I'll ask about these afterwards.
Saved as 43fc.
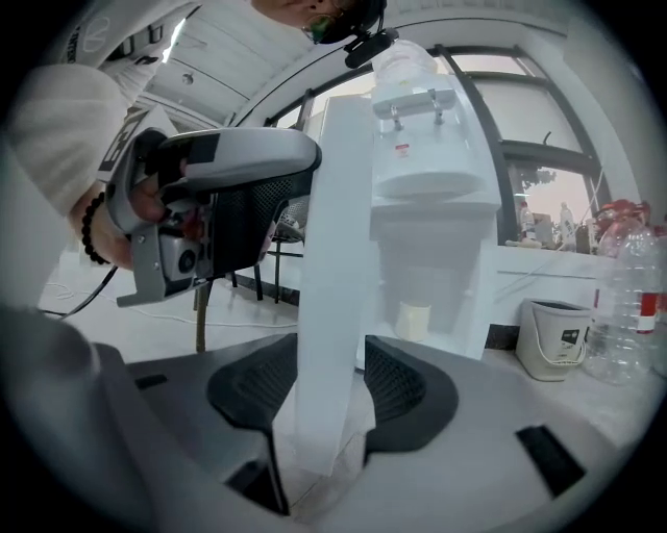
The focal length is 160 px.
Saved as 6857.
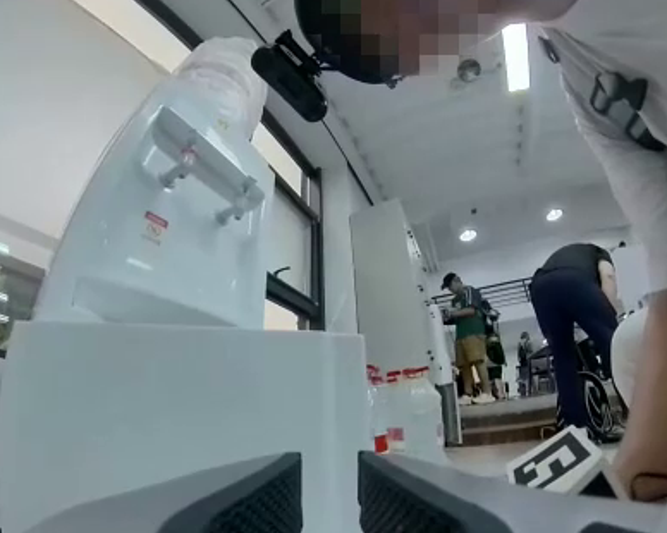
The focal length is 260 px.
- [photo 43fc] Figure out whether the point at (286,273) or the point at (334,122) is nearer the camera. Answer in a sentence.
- The point at (334,122) is nearer the lens.
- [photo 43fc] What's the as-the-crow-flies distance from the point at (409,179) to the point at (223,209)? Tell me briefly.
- Roughly 12.4 inches in a straight line.
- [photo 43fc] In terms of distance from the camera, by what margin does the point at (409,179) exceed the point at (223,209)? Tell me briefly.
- Estimated 6.0 inches.
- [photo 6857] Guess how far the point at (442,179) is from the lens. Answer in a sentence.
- That's 124.8 inches.
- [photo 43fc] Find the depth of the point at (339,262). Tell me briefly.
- About 3.8 inches from the camera.
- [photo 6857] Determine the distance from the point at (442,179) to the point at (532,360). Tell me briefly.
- About 154.4 inches.
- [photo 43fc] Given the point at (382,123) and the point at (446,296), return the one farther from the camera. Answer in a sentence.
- The point at (382,123) is further away.
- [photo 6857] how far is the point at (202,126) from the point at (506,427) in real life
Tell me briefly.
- About 95.5 inches, straight-line.
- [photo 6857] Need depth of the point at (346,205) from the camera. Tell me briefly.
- Around 89.0 inches.
